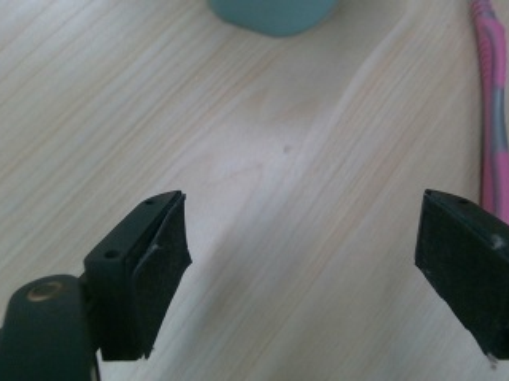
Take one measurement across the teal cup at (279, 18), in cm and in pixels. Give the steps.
Physical span ≈ 5.0 cm
Opposite edges: (221, 18), (323, 18)
Apparent span = 323 − 221 = 102 px
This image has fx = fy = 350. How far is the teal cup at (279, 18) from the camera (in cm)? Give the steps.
Depth = focal length × physical span / apparent span = 350 × 5.0 / 102 = 17.2 cm
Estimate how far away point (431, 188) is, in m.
0.156
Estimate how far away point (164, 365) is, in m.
0.138
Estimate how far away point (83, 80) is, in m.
0.164
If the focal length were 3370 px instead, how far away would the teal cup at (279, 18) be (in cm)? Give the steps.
Depth = focal length × physical span / apparent span = 3370 × 5.0 / 102 = 165.2 cm
